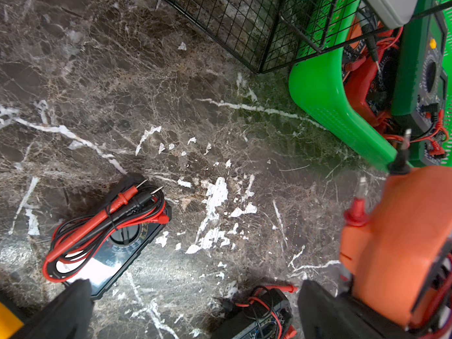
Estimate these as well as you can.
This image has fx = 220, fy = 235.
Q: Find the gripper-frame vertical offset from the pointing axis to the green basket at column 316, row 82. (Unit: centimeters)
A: It's 5.6 centimeters up in the gripper's frame.
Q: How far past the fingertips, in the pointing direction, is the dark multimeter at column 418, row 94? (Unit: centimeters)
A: Close to 23.4 centimeters.
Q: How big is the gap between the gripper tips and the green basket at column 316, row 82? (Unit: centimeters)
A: That's about 26.2 centimeters.
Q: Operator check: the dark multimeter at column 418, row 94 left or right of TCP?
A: Pretty sure it's right.
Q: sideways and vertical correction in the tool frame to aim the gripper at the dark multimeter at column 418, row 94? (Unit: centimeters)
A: Shift 29.3 centimeters right and 4.0 centimeters up.
